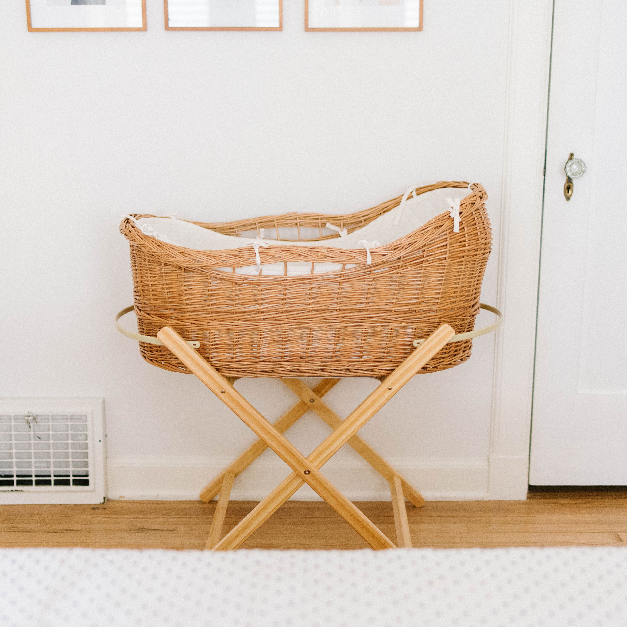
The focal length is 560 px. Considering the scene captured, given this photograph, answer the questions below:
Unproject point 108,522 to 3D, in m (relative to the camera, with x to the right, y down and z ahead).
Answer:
(-0.58, 0.59, 1.57)

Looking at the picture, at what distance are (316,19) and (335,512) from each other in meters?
1.38

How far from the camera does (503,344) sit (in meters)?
1.62

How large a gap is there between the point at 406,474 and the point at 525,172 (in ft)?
3.08

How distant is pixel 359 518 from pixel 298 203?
848 mm

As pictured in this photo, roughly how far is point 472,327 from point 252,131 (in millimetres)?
803

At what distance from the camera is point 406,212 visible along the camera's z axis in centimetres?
144

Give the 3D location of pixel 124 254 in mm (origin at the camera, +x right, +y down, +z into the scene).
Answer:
(-547, -170, 1606)

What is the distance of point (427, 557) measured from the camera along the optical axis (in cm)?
55

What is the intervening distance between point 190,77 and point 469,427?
1.28m

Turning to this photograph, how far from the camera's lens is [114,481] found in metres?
1.69

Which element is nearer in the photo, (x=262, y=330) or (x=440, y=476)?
(x=262, y=330)

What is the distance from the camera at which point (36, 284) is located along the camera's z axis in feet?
5.32

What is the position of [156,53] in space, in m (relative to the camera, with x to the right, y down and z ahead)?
(-0.42, -0.70, 1.50)

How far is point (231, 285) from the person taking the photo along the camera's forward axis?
1122mm

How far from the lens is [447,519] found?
1576 mm

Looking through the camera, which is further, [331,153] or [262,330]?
[331,153]

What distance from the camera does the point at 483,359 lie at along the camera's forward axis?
164cm

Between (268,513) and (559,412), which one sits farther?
(559,412)

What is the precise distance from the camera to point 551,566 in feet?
1.76

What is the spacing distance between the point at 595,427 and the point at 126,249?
1.49m
